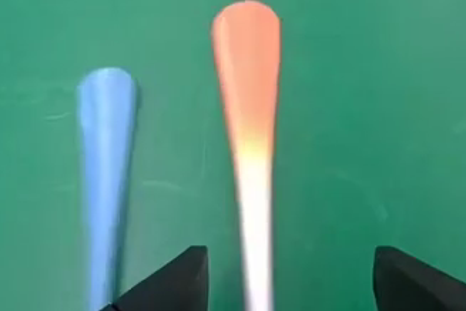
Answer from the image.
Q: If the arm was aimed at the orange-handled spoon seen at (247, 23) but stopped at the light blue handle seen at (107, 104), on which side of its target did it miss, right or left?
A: left
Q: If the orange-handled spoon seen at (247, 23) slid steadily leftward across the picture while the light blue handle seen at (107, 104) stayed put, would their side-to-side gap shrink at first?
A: yes
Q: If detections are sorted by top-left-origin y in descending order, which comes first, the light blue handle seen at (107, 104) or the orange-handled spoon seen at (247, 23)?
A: the light blue handle
